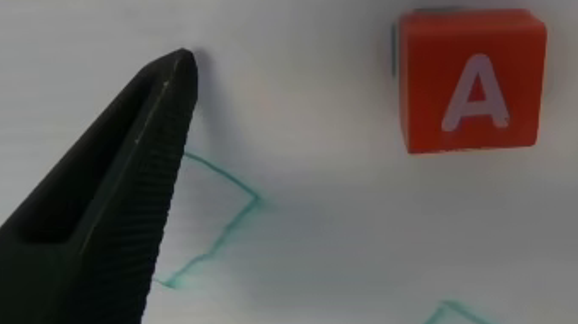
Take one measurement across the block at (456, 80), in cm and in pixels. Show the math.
True span ≈ 3.1 cm
Edge pixels: (400, 82), (543, 79)
Apparent span = √((543 − 400)² + (82 − 79)²) = 143 px
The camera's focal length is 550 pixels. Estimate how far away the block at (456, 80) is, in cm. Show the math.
Depth = focal length × true span ÷ apparent span = 550 × 3.1 ÷ 143 = 11.9 cm
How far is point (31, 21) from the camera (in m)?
0.123
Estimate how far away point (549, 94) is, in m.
0.138
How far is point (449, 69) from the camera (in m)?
0.117
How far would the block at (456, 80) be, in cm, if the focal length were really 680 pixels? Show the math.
Depth = focal length × true span ÷ apparent span = 680 × 3.1 ÷ 143 = 14.7 cm
